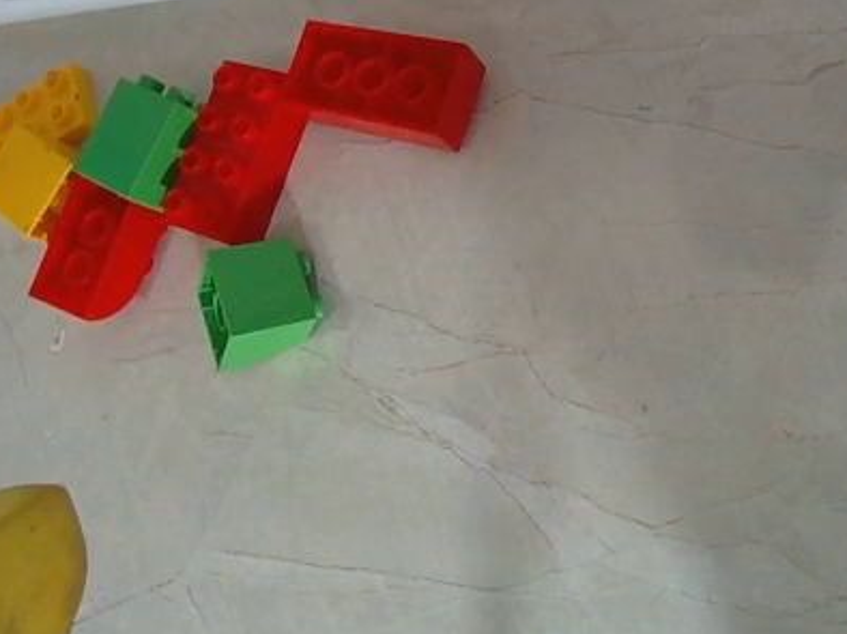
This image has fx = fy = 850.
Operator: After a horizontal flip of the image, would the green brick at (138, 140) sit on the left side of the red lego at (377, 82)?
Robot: No
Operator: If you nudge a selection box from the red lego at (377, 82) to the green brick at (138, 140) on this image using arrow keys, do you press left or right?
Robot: Left
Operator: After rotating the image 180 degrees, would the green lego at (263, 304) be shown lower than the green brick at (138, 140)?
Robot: No
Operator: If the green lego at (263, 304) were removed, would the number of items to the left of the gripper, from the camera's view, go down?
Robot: Yes
